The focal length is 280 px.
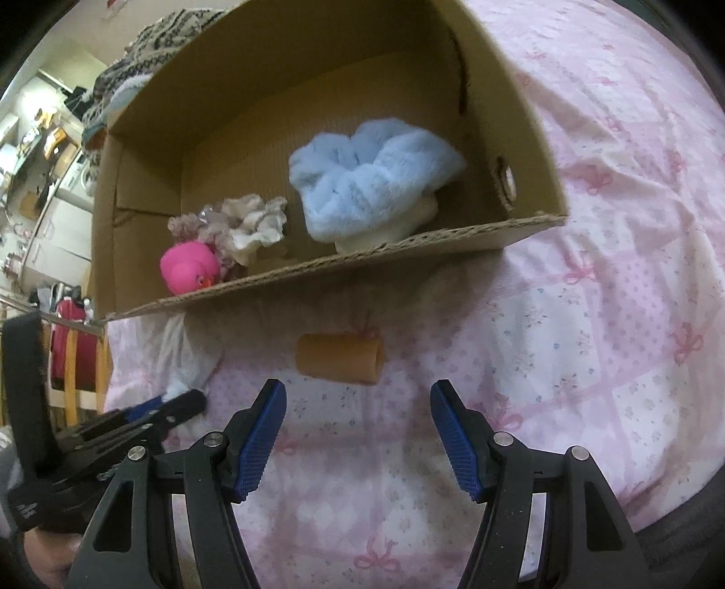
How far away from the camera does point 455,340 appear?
13.5cm

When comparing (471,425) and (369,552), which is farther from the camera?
(369,552)

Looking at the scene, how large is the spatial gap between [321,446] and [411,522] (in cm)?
6.7

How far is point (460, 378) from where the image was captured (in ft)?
0.421

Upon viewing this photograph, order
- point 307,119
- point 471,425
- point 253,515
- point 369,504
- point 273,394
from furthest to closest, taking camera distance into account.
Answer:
point 307,119 → point 253,515 → point 369,504 → point 273,394 → point 471,425

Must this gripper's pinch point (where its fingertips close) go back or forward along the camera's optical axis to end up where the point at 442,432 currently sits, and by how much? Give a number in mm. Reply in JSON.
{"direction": "back", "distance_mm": 32}

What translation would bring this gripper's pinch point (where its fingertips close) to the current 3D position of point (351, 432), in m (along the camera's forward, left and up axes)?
(0.014, 0.006, -0.028)

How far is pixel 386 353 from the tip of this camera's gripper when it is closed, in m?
0.027

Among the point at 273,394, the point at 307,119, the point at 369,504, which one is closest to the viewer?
the point at 273,394

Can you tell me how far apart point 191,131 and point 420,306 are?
0.273m

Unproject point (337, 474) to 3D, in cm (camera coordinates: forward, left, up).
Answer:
(13.8, 1.3, -9.0)

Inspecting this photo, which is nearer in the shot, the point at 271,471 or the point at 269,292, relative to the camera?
the point at 271,471

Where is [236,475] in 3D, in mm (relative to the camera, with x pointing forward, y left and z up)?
(63, 35, -45)

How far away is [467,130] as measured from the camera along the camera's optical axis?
0.454 ft

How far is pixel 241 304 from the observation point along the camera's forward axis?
0.197 meters

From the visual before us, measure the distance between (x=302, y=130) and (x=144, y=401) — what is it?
30.5cm

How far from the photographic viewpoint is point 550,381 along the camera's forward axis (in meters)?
0.109

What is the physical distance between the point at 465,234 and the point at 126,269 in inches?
9.97

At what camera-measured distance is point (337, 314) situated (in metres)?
0.166

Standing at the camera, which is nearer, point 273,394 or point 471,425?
point 471,425

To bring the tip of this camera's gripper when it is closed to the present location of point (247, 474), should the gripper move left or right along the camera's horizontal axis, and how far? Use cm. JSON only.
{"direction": "left", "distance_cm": 3.5}

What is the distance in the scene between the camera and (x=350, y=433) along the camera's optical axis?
14.3 cm

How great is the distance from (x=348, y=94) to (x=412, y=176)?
0.122 m

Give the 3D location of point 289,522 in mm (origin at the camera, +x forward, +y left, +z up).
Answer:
(132, 43, -127)

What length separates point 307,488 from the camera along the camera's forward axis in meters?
0.140

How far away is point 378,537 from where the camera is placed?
0.354 ft

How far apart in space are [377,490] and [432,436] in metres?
0.042
